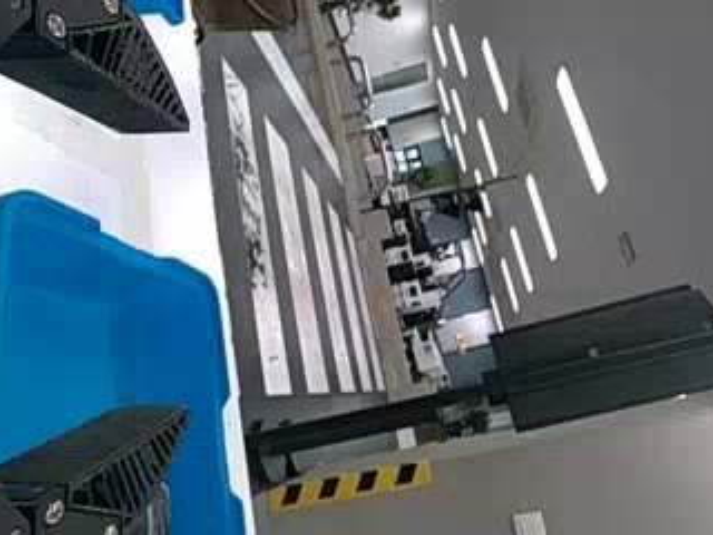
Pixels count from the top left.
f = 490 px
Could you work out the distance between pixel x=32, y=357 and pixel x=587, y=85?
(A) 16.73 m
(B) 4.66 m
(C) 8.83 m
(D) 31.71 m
(B)
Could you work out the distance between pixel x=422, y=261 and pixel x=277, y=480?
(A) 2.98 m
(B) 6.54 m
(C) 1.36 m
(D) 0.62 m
(B)
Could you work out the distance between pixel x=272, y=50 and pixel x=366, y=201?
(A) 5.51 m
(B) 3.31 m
(B)
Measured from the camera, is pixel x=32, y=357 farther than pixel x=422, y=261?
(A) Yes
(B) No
(B)
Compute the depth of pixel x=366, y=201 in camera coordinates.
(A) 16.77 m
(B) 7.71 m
(B)
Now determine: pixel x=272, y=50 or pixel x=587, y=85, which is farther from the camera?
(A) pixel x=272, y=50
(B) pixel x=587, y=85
(A)
